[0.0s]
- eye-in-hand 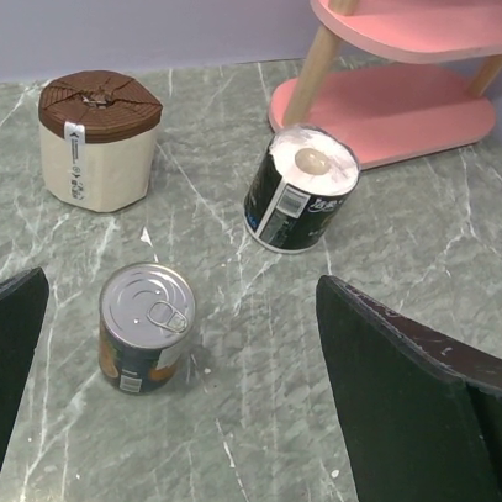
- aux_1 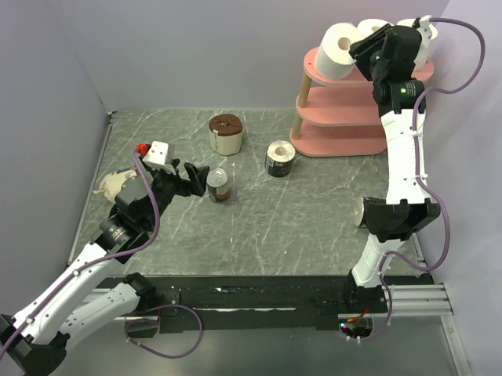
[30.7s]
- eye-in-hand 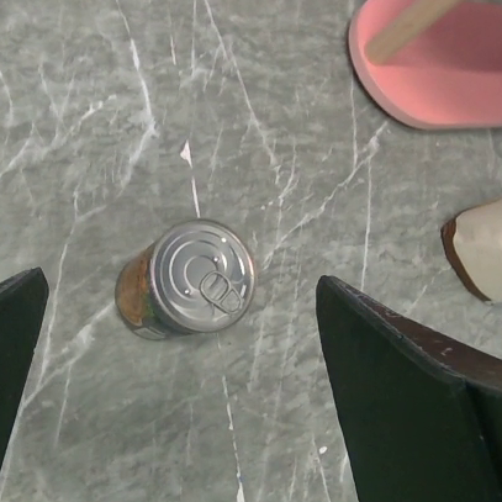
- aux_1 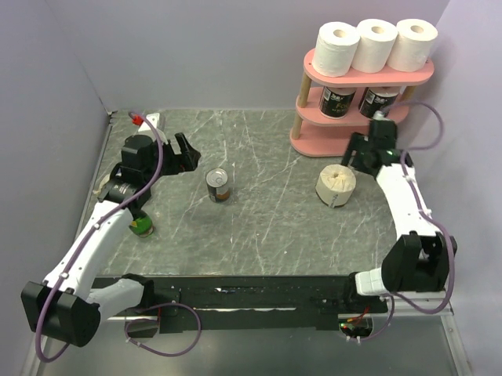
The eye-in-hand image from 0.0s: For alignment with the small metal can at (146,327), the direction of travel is left.
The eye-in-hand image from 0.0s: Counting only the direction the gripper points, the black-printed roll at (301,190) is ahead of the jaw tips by 0.25 m.
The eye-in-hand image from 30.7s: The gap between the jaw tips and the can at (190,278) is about 0.16 m.
